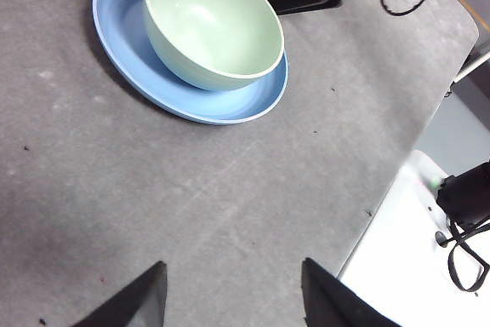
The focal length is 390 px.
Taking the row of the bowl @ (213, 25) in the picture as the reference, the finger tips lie below it.
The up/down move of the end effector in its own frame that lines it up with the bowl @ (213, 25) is 8.0 centimeters up.
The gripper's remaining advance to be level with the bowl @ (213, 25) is 34.9 centimeters.
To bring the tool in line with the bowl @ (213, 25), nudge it left.
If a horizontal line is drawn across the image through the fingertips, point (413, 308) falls below it.
